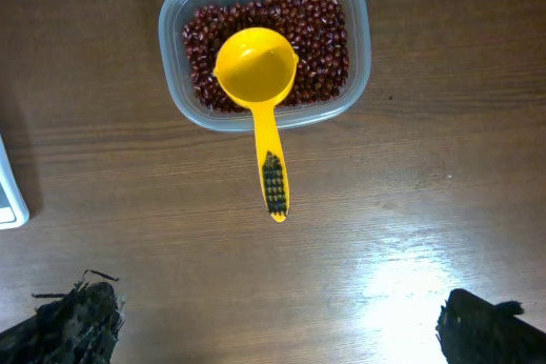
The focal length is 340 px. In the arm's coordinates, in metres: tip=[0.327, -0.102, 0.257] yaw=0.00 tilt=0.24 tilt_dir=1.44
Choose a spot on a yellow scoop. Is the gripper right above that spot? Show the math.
Yellow scoop: at (255, 66)
Going straight down, the gripper lands at: (277, 181)
Error right in the picture: about -0.018 m
Error up in the picture: about 0.089 m
Picture right, in the arm's axes = (cos(yaw), sin(yaw)) = (cos(0.00), sin(0.00)) = (1.000, 0.000)
Picture up, in the arm's axes = (-sin(yaw), cos(yaw)) = (0.000, 1.000)
Move = error right * picture right + error up * picture up = -0.018 * (1.000, 0.000) + 0.089 * (0.000, 1.000) = (-0.018, 0.089) m
Target = tip + move = (0.327, -0.102) + (-0.018, 0.089) = (0.309, -0.013) m
Length of the move = sqrt((-0.018)^2 + 0.089^2) = 0.091 m
Lined up (within 0.02 m)? 0.091 >= 0.02, so no
